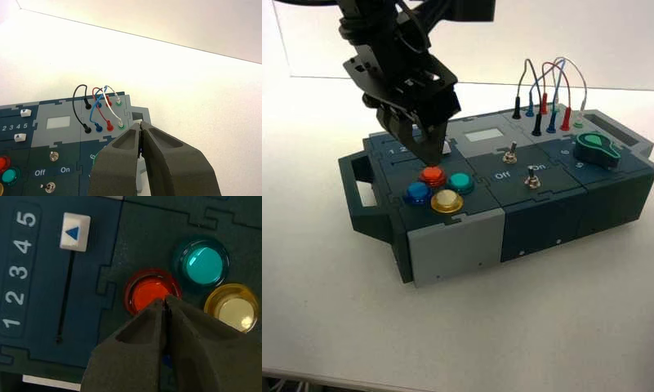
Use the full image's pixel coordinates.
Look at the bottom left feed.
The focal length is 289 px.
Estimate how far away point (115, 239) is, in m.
0.159
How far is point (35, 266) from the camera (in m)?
0.159
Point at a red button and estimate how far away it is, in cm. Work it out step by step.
Position in the image: (147, 289)
Endpoints: (123, 298), (173, 278)
Apparent size = √((173 - 123)² + (298 - 278)²) = 54 px
Physical size ≈ 3.0 cm
Distance = focal length · physical size / apparent size = 289 · 3.0 / 54 = 16.1 cm
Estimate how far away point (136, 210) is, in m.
0.157
